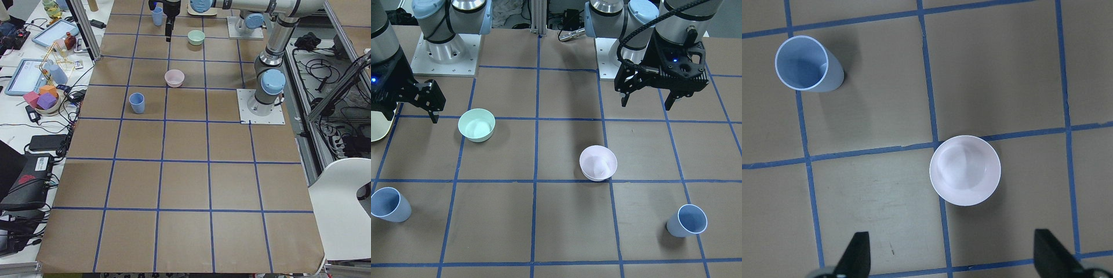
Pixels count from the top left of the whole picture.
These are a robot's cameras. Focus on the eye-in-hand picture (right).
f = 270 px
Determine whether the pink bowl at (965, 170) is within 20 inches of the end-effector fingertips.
yes
